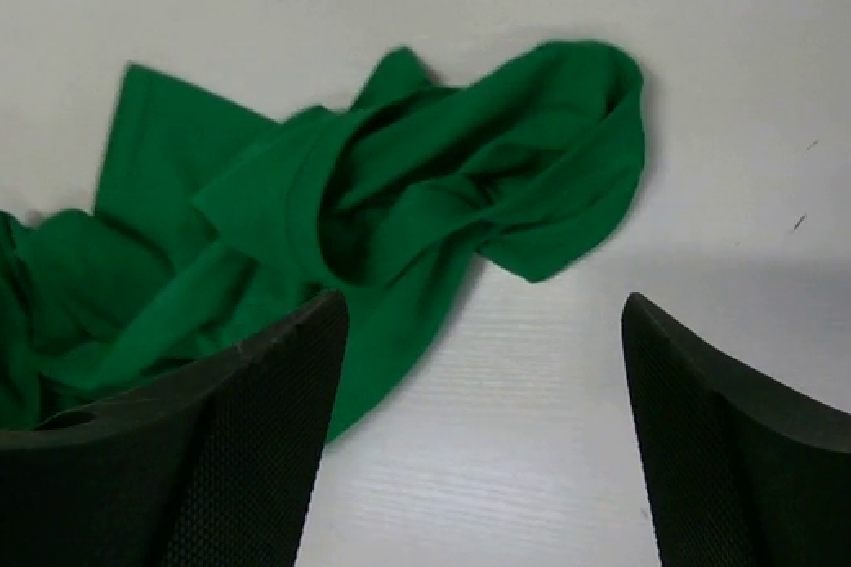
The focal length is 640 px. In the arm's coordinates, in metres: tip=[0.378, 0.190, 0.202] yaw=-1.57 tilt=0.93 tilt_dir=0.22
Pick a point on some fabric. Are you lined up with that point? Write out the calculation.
Fabric: pixel (234, 213)
Where the gripper would land, going straight down: (599, 273)
Gap right in the picture: about -0.167 m
Gap up in the picture: about 0.028 m
Picture right, in the arm's axes = (cos(yaw), sin(yaw)) = (cos(-1.57), sin(-1.57)) = (0.001, -1.000)
Picture up, in the arm's axes = (-sin(yaw), cos(yaw)) = (1.000, 0.001)
Move = gap right * picture right + gap up * picture up = -0.167 * (0.001, -1.000) + 0.028 * (1.000, 0.001) = (0.028, 0.167) m
Goal = tip + move = (0.378, 0.190) + (0.028, 0.167) = (0.406, 0.357) m
Distance to move = sqrt(0.028^2 + 0.167^2) = 0.169 m
Lined up (within 0.02 m)? 0.169 >= 0.02, so no
